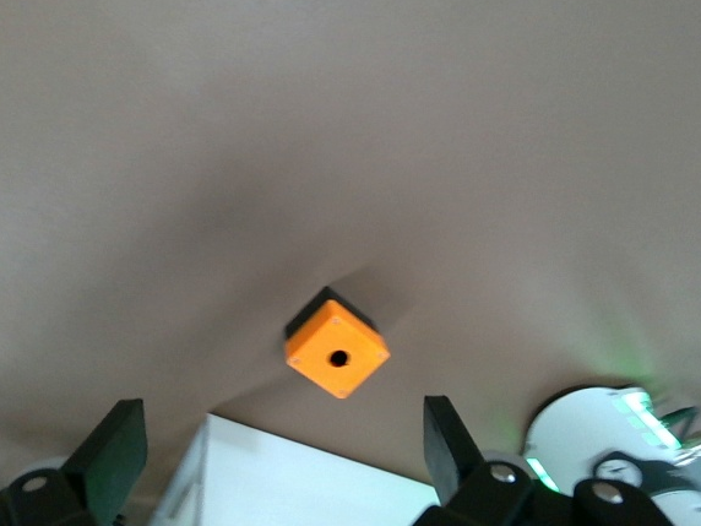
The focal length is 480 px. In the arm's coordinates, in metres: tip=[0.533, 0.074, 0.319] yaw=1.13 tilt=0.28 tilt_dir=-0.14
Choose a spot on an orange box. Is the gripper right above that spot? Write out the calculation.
Orange box: at (335, 347)
Where the gripper would land: (271, 172)
Offset right in the image ≈ 0.055 m
Offset up in the image ≈ -0.164 m
Image right, in the arm's axes = (cos(yaw), sin(yaw)) = (cos(1.13), sin(1.13)) = (0.427, 0.904)
Image up, in the arm's axes = (-sin(yaw), cos(yaw)) = (-0.904, 0.427)
Move = offset right × image right + offset up × image up = 0.055 × (0.427, 0.904) + (-0.164) × (-0.904, 0.427) = (0.172, -0.020) m
New position = tip + move = (0.533, 0.074) + (0.172, -0.020) = (0.705, 0.054) m
Distance to move = √(0.172² + (-0.020)²) = 0.173 m
Lined up (within 0.02 m)? 0.173 ≥ 0.02, so no
